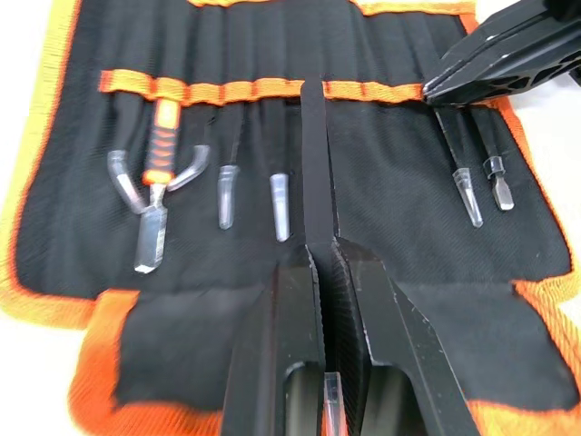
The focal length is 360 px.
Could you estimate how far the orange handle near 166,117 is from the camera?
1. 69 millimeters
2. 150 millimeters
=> 2
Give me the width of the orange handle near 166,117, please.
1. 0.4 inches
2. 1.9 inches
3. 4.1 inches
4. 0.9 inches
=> 1
